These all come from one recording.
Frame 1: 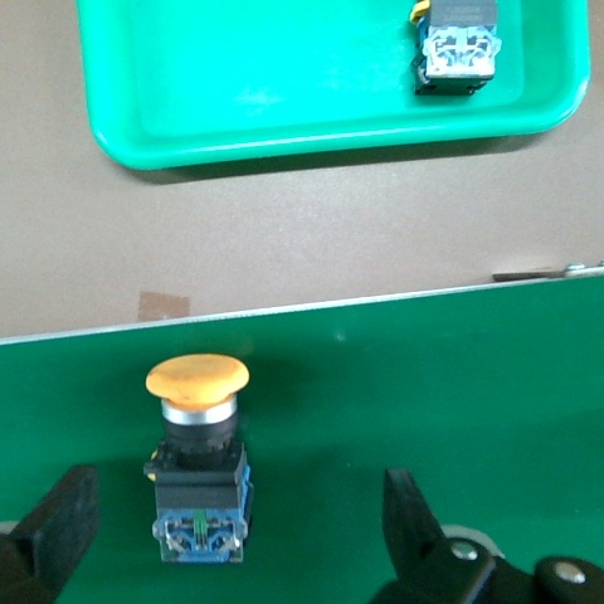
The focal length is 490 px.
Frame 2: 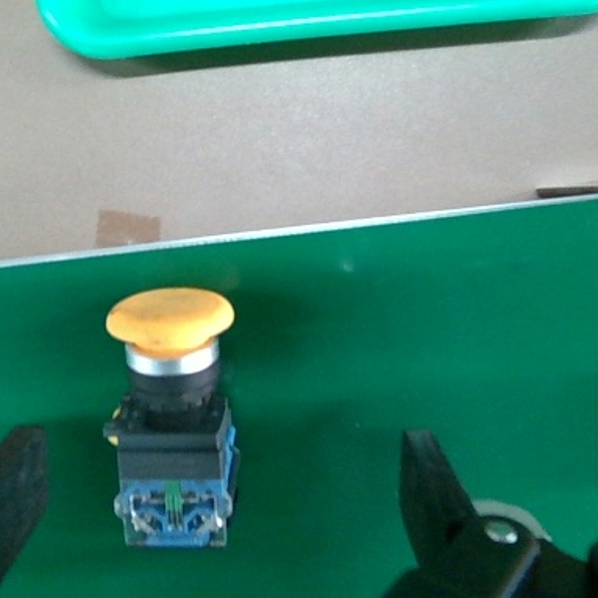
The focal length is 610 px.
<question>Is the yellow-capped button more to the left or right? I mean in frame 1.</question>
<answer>left</answer>
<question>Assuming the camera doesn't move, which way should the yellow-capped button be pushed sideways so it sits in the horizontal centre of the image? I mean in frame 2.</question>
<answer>right</answer>
